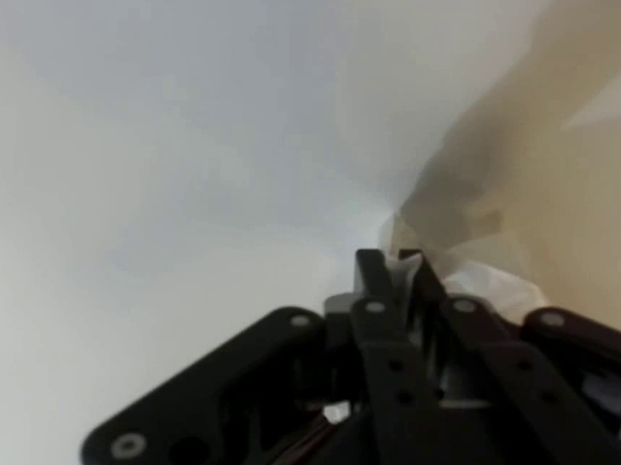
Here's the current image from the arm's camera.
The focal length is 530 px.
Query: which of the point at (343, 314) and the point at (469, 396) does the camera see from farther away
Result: The point at (343, 314) lies farther out.
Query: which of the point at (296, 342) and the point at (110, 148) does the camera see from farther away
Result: The point at (110, 148) lies farther out.
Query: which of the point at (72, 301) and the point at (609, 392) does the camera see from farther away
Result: The point at (72, 301) lies farther out.
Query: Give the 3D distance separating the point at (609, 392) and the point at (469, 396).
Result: Straight line: 3.0 cm.
